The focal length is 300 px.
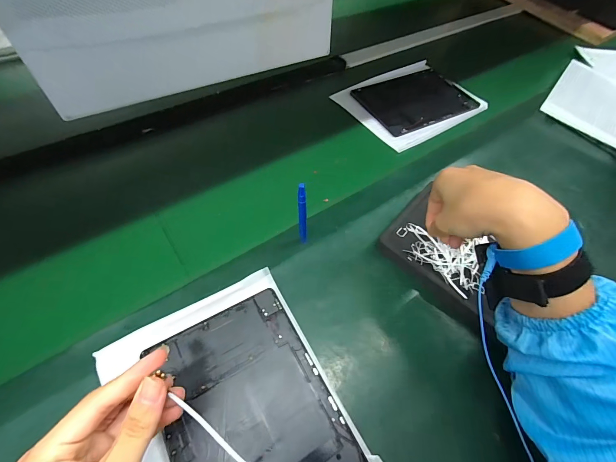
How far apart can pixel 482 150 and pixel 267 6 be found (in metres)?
0.440

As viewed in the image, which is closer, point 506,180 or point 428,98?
point 506,180

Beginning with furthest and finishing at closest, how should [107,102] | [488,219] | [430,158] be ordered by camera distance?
[430,158]
[107,102]
[488,219]

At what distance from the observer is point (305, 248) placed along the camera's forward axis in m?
0.419

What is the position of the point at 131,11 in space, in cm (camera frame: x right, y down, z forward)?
(-21.2, -26.4, 36.3)

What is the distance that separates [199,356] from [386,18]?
1224 millimetres

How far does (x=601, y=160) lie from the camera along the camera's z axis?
1.845 ft

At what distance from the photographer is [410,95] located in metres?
0.627

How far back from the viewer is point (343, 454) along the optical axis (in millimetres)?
288

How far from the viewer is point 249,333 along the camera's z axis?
1.124ft

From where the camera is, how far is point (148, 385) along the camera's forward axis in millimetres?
199

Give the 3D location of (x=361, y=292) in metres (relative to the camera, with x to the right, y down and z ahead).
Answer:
(0.071, 0.082, 0.398)

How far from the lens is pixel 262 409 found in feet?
1.001

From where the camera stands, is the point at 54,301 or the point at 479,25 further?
the point at 479,25

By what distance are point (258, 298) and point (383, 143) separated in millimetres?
364

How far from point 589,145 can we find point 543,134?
0.091 metres

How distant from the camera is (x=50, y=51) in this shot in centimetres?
34.7

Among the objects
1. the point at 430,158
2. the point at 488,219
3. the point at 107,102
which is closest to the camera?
the point at 488,219

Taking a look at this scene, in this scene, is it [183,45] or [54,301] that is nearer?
[54,301]

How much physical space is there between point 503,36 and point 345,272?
86.3 cm

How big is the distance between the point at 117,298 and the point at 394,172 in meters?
0.436

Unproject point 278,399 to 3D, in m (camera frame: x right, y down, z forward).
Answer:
(-0.030, 0.174, 0.310)

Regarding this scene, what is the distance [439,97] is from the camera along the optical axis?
632 millimetres
